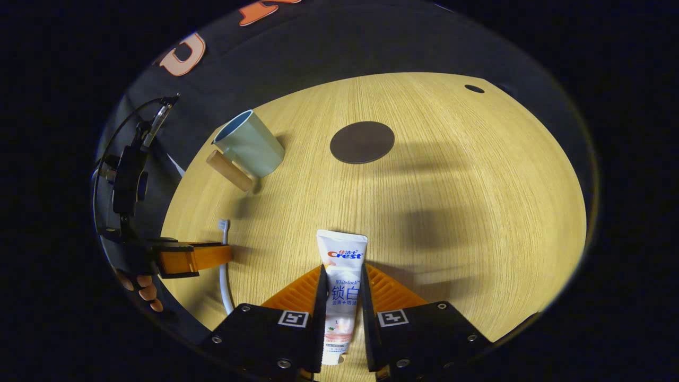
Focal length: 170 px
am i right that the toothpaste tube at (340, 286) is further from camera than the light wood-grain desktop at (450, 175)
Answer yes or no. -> no
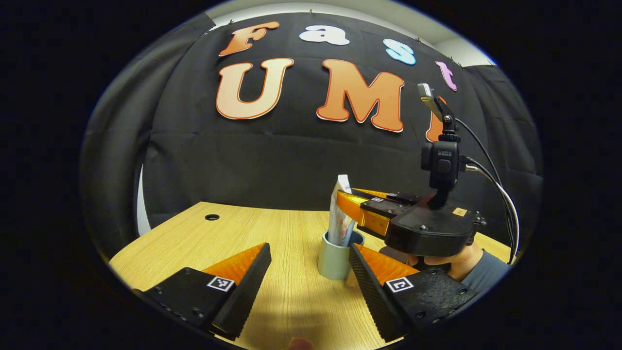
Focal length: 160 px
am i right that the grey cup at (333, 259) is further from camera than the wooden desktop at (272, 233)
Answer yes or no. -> no
